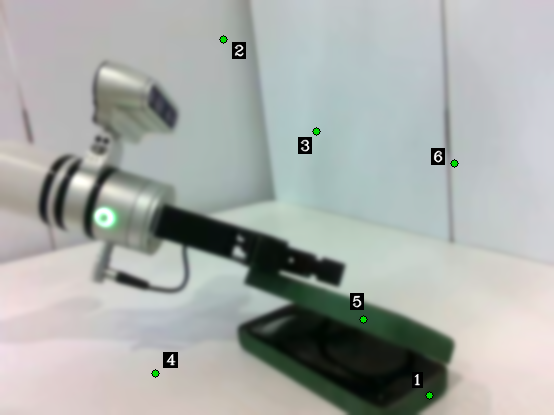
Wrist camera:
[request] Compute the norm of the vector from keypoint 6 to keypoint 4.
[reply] Roughly 403 millimeters.
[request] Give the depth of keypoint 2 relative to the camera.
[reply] 892 millimeters.
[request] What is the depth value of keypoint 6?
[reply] It's about 613 millimeters away.
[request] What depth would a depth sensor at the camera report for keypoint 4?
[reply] About 417 millimeters from the camera.
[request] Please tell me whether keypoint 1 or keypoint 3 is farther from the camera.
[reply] I think keypoint 3.
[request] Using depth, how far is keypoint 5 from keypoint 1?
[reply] approx 64 millimeters
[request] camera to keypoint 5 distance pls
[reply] Around 366 millimeters.
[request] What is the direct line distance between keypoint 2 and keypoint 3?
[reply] Looks like 237 millimeters.
